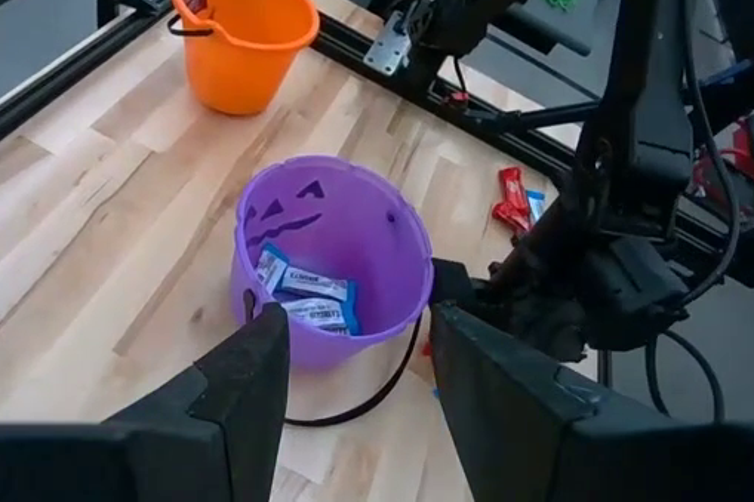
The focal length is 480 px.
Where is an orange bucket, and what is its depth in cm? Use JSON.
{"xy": [246, 11], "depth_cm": 62.1}
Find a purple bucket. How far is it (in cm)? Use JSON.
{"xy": [319, 206], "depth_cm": 48.9}
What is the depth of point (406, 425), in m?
0.47
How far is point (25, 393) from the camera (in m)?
0.39
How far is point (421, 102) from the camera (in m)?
0.75
